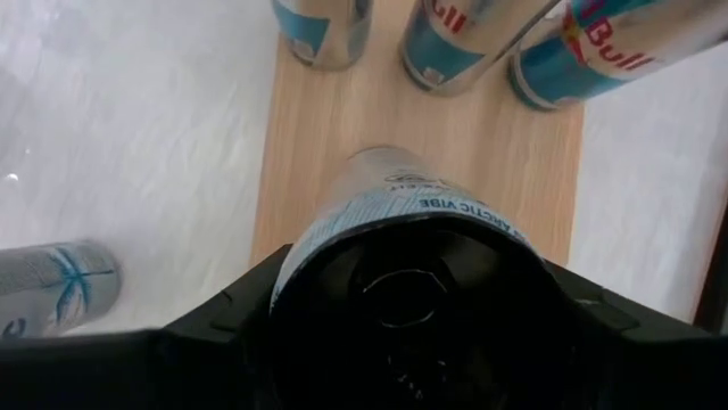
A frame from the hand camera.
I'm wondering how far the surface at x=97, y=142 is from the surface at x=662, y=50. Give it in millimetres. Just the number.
325
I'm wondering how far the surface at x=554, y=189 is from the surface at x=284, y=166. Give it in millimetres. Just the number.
168
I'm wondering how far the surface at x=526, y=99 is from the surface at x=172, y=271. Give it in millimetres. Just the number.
262
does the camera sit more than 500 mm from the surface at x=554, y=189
no
